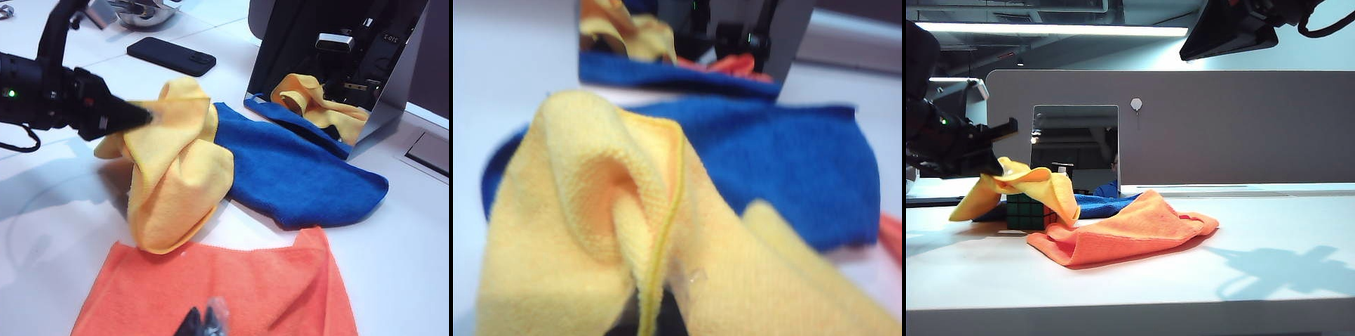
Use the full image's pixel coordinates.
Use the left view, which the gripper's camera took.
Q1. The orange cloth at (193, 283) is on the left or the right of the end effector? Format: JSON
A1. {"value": "left"}

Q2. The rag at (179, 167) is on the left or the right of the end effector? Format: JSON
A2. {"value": "left"}

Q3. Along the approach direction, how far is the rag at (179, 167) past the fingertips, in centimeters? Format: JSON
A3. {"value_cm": 23.4}

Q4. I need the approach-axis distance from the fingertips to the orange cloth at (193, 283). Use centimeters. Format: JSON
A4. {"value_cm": 15.7}

